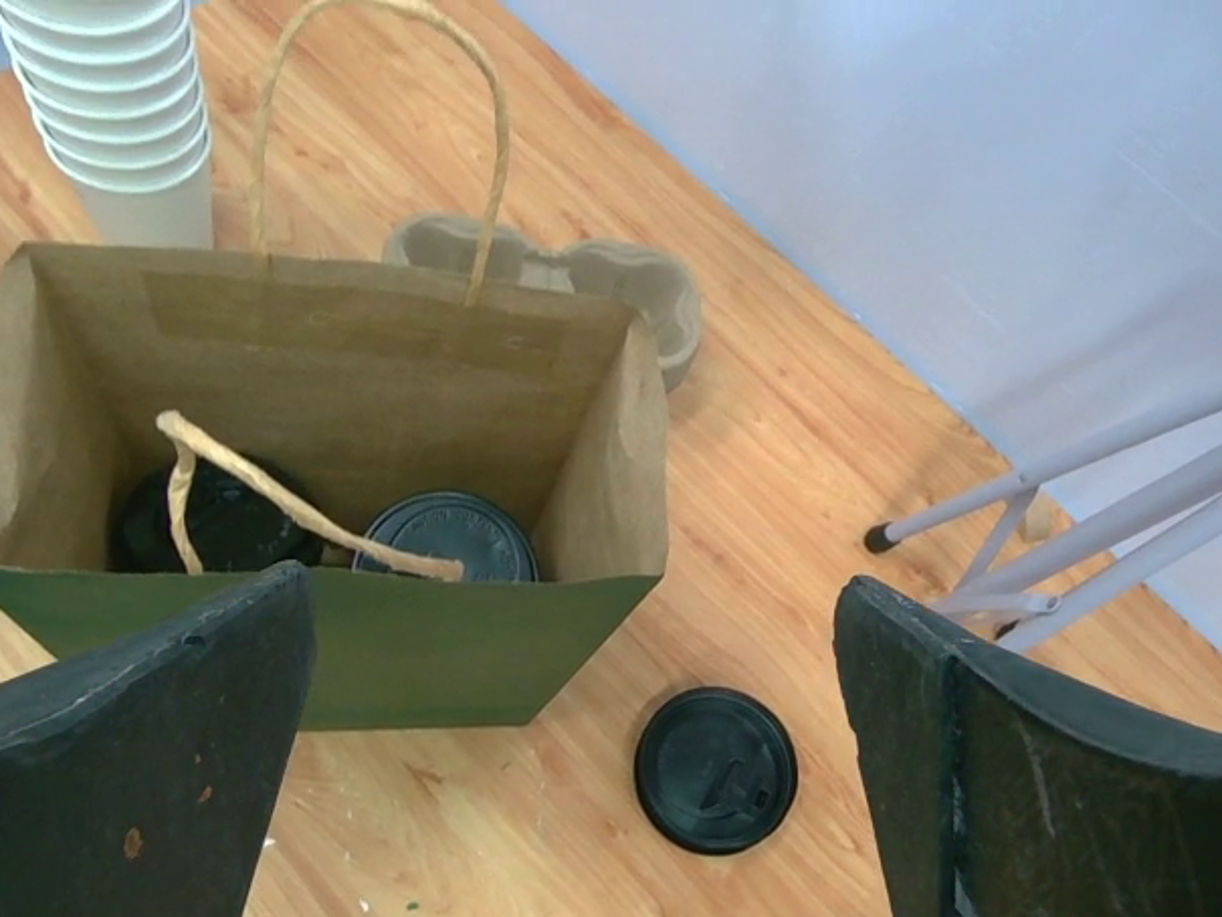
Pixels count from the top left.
Could you tell me the width of the black lid at (714,758)? ~93 mm.
what is distance of the black lid at (714,758) to the camera ~510 mm.
In the actual world, the green paper bag at (398,392) is how far from the black lid at (714,758)? ~287 mm.
